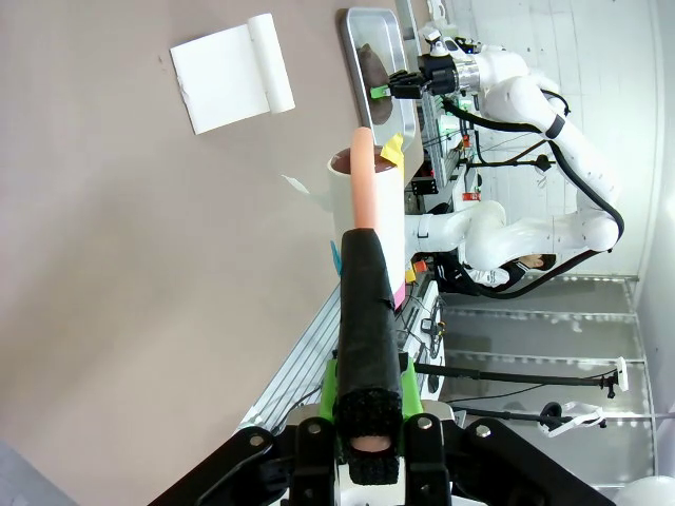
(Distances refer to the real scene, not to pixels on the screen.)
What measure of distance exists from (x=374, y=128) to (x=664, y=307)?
339.2 cm

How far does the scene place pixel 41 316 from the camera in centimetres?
24.1

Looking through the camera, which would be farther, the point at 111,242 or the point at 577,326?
the point at 577,326

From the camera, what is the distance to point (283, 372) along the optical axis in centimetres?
53.6

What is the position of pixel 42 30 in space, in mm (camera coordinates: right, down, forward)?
(-246, -192, 208)

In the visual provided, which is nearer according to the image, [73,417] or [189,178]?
[73,417]

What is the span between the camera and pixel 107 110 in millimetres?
284

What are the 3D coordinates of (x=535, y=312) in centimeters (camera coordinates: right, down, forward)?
(207.5, 56.4, 361.9)

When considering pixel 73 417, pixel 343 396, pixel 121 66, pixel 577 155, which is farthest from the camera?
pixel 577 155

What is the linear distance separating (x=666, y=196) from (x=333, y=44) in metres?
3.719

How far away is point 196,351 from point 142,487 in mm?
167

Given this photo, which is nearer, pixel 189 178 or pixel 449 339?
pixel 189 178

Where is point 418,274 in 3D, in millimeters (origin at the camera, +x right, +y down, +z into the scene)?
(287, 56, 1334)

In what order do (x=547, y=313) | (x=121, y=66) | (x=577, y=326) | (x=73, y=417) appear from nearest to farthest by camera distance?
(x=73, y=417) → (x=121, y=66) → (x=577, y=326) → (x=547, y=313)

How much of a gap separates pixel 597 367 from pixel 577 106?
237.5cm

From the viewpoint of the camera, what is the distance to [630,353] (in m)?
2.755

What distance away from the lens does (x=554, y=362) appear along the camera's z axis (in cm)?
302.7

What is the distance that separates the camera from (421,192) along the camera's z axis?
7.555 feet

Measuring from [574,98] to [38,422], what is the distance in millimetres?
3879

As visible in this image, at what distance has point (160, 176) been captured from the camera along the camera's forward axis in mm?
347

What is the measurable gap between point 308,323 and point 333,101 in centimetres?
38.7

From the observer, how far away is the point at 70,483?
0.242 m

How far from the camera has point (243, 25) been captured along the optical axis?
0.339 meters
